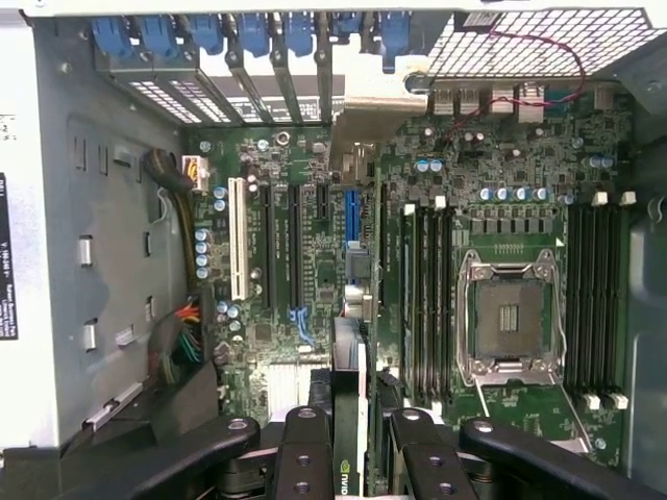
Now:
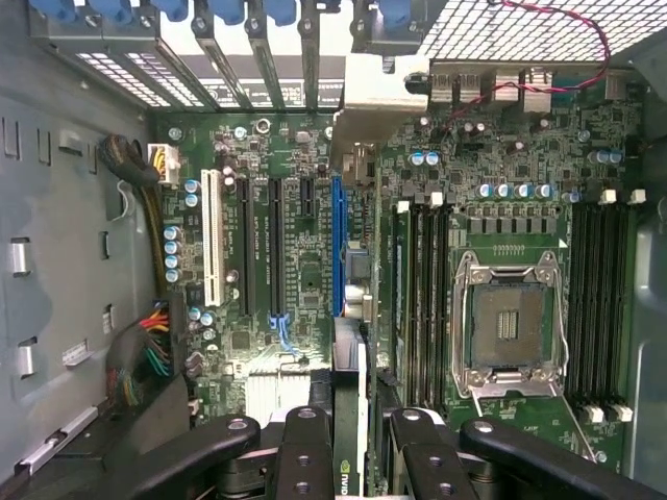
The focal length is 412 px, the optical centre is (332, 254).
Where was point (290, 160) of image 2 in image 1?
[307, 169]
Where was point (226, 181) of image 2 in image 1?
[250, 188]
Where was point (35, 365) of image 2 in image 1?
[96, 341]
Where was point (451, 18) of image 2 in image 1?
[448, 44]
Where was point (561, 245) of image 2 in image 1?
[558, 244]
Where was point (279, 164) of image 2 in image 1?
[298, 172]
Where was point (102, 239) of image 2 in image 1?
[145, 238]
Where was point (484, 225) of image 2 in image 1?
[485, 226]
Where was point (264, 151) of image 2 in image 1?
[284, 161]
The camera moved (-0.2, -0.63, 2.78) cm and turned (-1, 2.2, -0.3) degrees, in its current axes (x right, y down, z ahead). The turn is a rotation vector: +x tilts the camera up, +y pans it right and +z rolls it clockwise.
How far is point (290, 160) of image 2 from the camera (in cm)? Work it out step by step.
In image 1: (307, 169)
Lens distortion: small
With the camera's turn undone = (307, 169) rotated by (1, -2.2, 0.3) degrees = (291, 161)
Parallax in x = 291 - 290 = 1 px, too small to triangulate
Depth by eye ≈ 26.8 cm
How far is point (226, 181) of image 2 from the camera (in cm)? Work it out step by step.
In image 1: (250, 188)
Lens distortion: small
With the camera's turn undone = (250, 188) rotated by (1, -2.2, 0.3) degrees = (234, 180)
Parallax in x = 234 - 226 = 8 px, too small to triangulate
Depth by eye ≈ 25.9 cm
